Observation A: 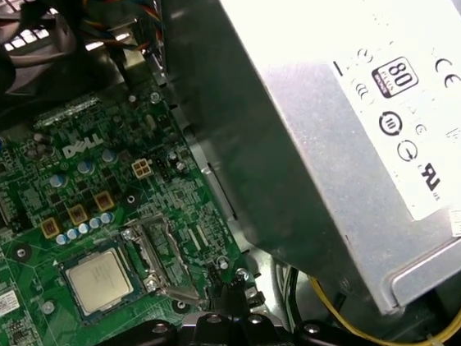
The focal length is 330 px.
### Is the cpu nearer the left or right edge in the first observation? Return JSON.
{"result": "left"}

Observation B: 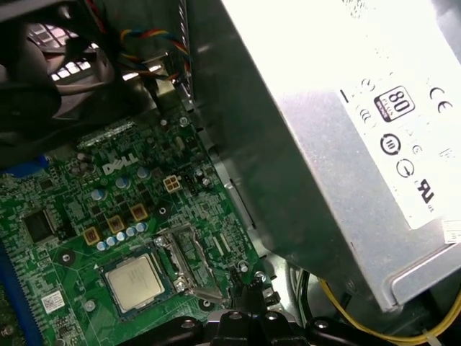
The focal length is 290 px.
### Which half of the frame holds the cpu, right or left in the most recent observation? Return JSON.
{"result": "left"}

